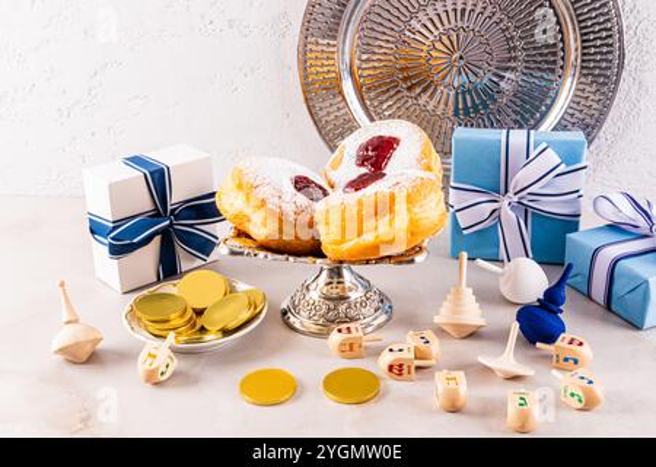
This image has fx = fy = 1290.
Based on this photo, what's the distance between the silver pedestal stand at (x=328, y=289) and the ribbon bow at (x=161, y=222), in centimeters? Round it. 14
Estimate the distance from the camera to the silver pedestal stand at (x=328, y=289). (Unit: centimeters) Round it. 96
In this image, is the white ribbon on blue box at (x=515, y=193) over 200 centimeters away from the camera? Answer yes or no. No.
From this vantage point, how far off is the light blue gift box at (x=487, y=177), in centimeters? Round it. 102
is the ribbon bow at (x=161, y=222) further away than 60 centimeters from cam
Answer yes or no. Yes.
